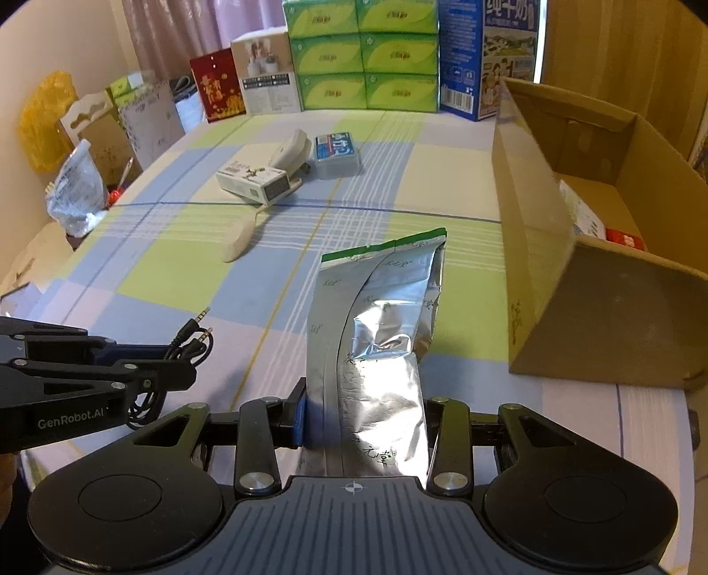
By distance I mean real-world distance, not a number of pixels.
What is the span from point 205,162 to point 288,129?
0.519 feet

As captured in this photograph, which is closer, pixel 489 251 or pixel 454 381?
pixel 454 381

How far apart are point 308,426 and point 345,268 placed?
0.257 ft

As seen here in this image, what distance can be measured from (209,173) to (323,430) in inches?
19.34

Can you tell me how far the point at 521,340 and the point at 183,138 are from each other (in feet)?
2.379

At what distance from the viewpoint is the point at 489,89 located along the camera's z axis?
1.504ft

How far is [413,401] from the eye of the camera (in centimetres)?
9.3

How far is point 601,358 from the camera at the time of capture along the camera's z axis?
0.589 ft

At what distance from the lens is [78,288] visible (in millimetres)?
335

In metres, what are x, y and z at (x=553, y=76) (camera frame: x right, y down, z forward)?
(0.424, -0.485, 0.478)

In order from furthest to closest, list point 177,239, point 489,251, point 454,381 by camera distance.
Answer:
point 177,239, point 489,251, point 454,381

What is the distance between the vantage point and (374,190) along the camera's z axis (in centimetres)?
38.0

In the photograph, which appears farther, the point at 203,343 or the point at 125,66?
the point at 125,66

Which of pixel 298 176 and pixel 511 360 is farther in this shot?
pixel 298 176

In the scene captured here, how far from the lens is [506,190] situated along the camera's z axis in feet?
0.963

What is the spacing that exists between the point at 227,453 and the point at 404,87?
600 millimetres

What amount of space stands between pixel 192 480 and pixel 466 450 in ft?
0.193

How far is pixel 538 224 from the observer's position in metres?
0.183

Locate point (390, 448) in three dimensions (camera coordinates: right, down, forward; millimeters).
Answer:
(11, 41, 88)

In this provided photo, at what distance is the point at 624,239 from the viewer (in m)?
0.262

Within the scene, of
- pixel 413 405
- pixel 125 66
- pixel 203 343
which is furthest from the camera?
pixel 125 66

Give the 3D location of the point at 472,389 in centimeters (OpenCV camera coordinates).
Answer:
(8.5, 6.0, 22.0)

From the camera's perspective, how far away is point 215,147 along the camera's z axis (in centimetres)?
52.4
